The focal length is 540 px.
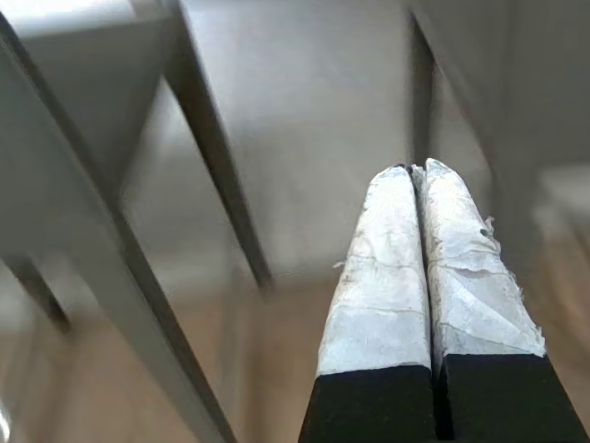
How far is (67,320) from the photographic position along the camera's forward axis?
109.0 centimetres

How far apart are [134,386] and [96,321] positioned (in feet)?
0.596

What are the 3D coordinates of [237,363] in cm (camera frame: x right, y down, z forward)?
(-9.6, 24.6, 96.8)

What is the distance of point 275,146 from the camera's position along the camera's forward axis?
142.7 cm

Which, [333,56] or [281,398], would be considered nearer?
[281,398]

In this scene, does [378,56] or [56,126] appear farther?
[378,56]

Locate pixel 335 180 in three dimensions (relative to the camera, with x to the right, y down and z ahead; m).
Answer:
(0.101, -0.099, 1.285)

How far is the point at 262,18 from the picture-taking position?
2.063m

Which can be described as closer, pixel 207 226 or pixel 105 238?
pixel 105 238

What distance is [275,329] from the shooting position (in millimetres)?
1005

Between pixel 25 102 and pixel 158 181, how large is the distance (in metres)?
1.076

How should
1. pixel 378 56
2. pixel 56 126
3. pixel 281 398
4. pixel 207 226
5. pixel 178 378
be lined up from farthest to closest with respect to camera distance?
pixel 378 56
pixel 207 226
pixel 281 398
pixel 178 378
pixel 56 126

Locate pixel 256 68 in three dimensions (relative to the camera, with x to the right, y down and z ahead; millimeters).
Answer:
(-117, -496, 1772)

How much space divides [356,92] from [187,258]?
2.377 ft

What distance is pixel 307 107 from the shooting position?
5.077ft

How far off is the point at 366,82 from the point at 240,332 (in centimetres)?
90.3

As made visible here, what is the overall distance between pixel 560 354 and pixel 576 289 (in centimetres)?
14.7

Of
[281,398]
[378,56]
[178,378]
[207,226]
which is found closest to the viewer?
[178,378]

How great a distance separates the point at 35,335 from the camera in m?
1.082

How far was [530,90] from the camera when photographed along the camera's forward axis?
343mm

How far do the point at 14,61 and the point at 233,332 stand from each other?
0.756 metres

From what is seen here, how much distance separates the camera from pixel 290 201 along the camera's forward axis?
1257 mm

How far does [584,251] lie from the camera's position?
99.4 centimetres
